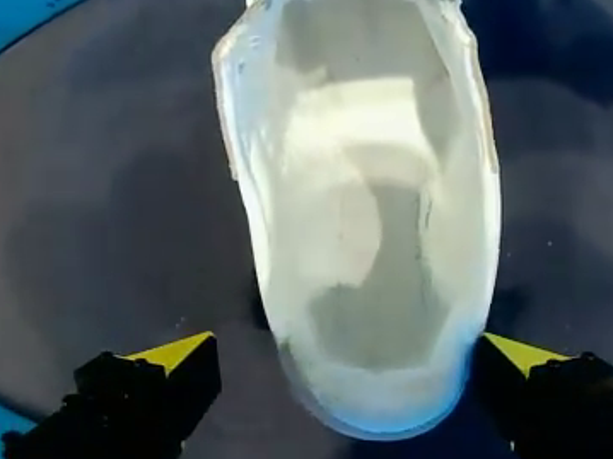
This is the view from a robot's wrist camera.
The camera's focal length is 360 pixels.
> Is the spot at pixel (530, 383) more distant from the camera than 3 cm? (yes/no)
yes
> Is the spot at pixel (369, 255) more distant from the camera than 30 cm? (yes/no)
no
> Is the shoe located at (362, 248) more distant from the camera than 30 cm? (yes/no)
no
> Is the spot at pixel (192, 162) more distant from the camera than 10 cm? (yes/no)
yes
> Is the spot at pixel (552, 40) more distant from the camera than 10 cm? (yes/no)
yes
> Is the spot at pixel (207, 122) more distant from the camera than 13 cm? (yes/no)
yes
